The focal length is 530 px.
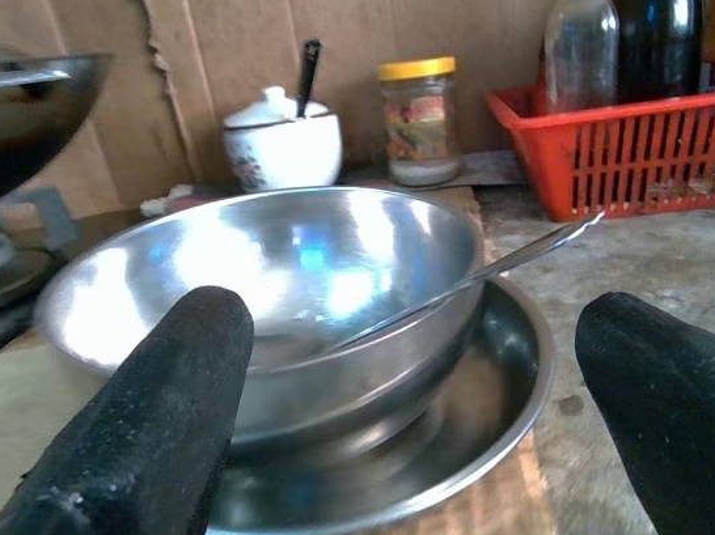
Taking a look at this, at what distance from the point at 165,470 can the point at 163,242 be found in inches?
6.77

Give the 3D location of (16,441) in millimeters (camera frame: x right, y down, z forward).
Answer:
(-135, 69, 215)

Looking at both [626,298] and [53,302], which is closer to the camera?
[626,298]

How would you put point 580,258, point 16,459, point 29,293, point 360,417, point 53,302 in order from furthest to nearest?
point 29,293
point 580,258
point 16,459
point 53,302
point 360,417

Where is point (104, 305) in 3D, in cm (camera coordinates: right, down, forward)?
(-9.1, 1.4, 19.2)

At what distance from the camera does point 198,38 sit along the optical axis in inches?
22.84

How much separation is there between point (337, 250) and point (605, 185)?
9.11 inches

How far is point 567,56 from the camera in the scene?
0.372 meters

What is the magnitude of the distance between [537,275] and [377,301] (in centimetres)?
12.9

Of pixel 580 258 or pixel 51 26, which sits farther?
pixel 51 26

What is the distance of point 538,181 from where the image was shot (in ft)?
1.239

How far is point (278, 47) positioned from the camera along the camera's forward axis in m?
0.571

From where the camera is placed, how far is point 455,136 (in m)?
0.512

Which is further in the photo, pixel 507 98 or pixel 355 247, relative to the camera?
pixel 507 98

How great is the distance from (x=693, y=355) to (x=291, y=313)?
18.0cm

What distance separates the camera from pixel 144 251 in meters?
0.214

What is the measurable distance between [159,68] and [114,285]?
48.4 centimetres

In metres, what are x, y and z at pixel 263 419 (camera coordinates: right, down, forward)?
(-0.024, 0.038, 0.135)

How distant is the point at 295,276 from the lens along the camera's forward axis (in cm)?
23.8

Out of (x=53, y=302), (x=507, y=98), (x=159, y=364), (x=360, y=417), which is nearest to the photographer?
(x=159, y=364)

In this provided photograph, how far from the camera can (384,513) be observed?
124 millimetres

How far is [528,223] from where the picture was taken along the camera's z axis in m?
0.394

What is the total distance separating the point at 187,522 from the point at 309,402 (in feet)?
0.228
